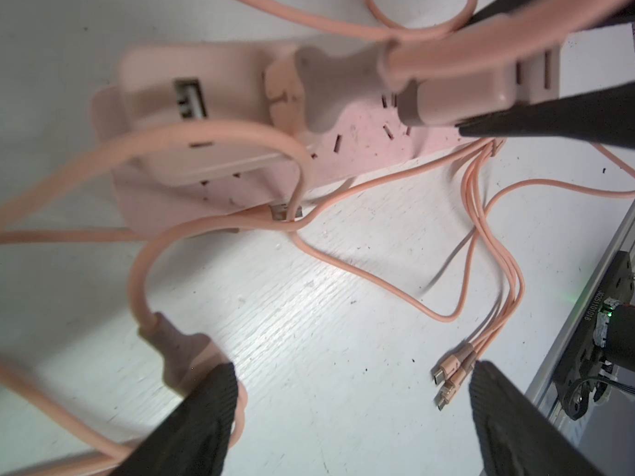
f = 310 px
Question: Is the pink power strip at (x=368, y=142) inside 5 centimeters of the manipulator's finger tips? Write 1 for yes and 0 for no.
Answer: 0

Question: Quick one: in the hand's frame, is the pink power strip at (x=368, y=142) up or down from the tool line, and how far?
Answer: up by 4.7 centimeters

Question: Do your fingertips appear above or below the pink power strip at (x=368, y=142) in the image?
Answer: below

